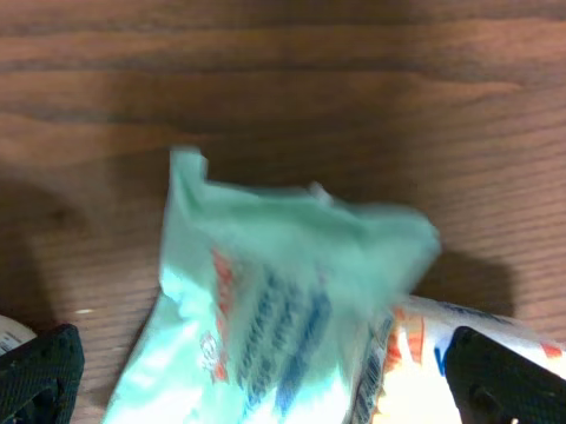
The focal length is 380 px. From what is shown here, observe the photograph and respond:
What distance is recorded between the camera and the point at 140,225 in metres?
0.13

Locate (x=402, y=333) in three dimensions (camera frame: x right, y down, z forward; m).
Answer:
(0.035, 0.036, 0.114)

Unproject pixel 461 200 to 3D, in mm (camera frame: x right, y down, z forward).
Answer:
(61, -4, 135)

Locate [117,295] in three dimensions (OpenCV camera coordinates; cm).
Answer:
(-5.8, 2.9, 13.1)

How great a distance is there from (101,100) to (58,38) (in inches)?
0.95

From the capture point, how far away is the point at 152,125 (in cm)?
12.5

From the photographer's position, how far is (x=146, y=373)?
125mm

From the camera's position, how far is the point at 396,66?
0.13m

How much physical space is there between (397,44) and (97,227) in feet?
0.39

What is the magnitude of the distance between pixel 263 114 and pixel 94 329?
0.314ft

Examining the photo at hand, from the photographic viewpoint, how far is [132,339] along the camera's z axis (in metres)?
0.13

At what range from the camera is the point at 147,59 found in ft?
0.40

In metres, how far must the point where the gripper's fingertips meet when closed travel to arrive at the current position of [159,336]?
0.05

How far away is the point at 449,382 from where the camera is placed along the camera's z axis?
3.83 inches

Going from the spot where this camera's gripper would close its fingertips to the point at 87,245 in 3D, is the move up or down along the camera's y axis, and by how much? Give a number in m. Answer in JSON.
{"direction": "up", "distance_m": 0.022}

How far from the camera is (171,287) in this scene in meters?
0.12

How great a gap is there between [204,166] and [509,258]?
0.11 meters

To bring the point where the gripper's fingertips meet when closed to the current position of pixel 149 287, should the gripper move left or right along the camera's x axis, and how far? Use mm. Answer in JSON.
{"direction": "left", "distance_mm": 40}

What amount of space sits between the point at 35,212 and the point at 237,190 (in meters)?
0.07

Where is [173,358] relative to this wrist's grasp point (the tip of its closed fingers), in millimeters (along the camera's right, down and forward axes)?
(-29, 14, 28)

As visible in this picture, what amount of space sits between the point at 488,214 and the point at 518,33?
6.1 centimetres

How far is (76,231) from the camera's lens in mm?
128
